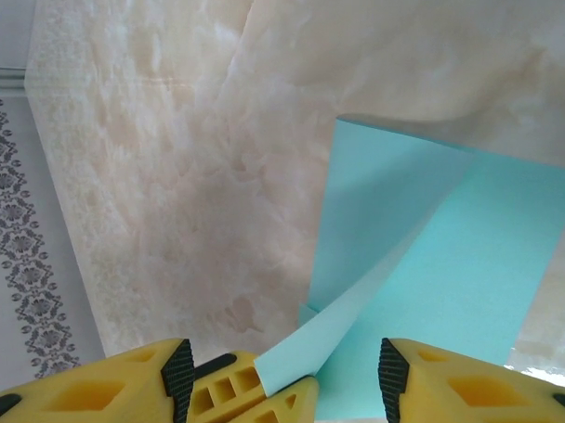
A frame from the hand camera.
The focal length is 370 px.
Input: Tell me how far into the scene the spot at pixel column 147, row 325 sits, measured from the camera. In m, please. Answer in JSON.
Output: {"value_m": 0.43}
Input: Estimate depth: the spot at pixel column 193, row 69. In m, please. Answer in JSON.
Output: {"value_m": 0.24}
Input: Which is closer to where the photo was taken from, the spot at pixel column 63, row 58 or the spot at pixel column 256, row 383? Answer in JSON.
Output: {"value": "spot at pixel column 256, row 383"}
